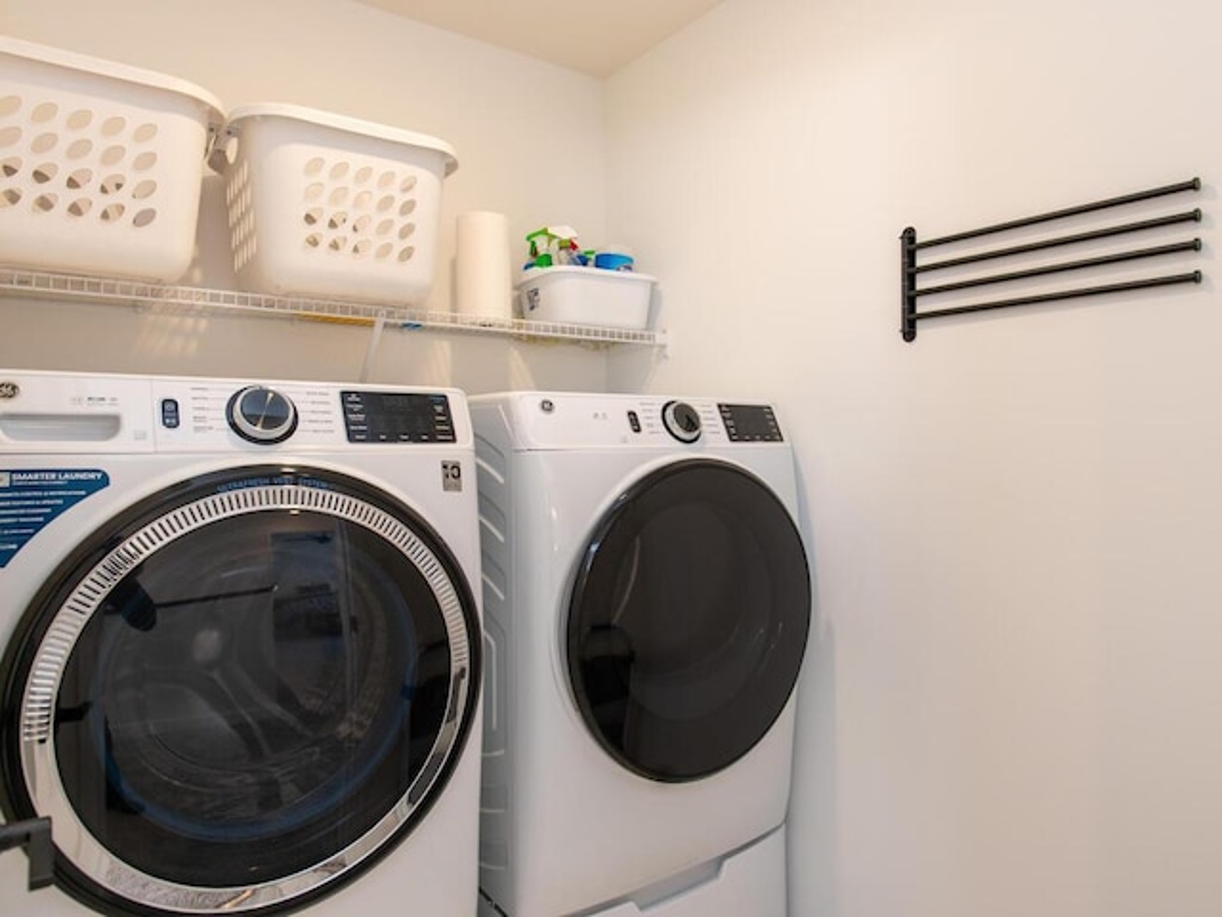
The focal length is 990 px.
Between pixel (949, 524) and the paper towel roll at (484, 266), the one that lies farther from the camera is the paper towel roll at (484, 266).
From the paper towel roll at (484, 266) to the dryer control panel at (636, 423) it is 0.64 m.
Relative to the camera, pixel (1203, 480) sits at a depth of 1.50 m.
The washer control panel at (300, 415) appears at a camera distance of 1.50 m.
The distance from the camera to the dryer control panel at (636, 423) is 1.80 m.
